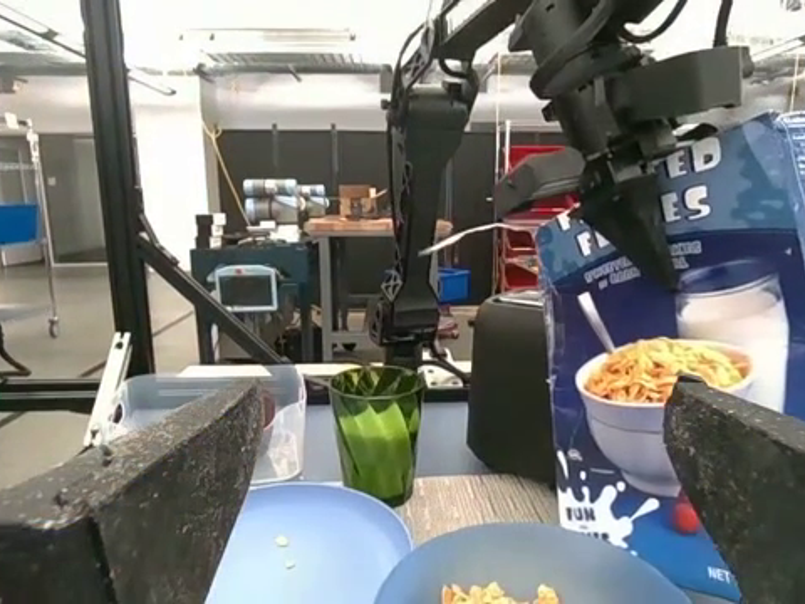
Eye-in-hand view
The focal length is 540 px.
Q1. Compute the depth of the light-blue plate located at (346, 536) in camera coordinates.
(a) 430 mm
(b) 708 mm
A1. (a) 430 mm

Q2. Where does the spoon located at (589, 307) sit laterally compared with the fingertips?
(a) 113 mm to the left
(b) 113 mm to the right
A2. (b) 113 mm to the right

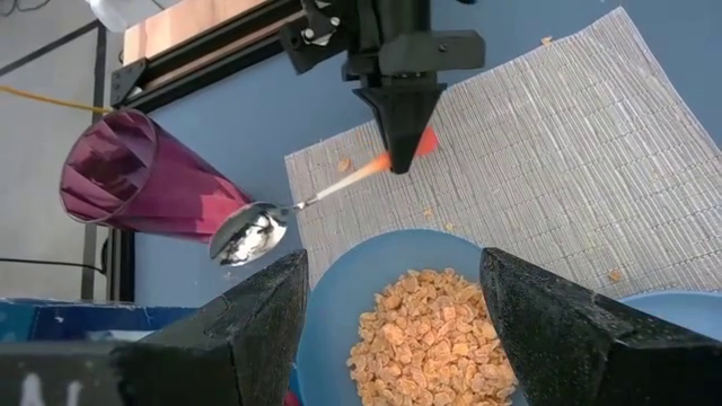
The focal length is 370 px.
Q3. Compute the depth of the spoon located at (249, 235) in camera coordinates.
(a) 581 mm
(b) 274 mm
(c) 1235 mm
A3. (b) 274 mm

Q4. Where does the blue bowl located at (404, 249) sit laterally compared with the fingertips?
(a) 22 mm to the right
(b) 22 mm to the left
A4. (a) 22 mm to the right

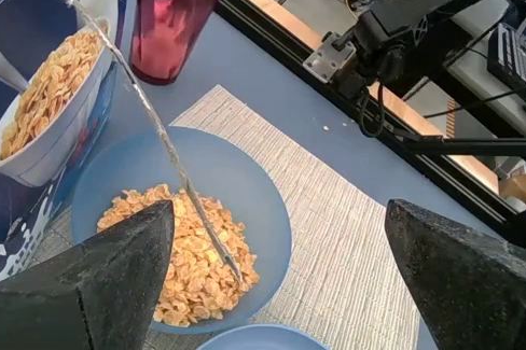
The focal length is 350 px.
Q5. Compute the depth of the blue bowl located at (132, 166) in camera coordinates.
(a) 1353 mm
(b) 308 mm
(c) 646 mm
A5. (b) 308 mm

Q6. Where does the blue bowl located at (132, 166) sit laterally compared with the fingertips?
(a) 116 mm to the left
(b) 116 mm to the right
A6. (a) 116 mm to the left

